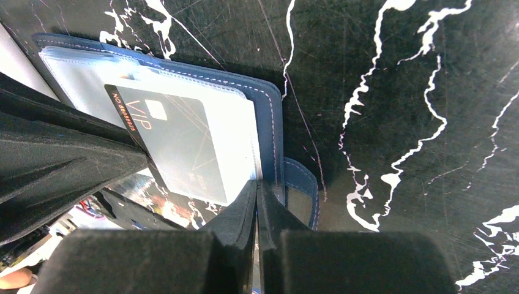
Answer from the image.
Q1. Determine whether the thin credit card is within 0.04 metres of the end-effector fingertips. (Y/N)
A1. N

Q2. gripper to the card holder at (283,171): go left or go right?
A2. right

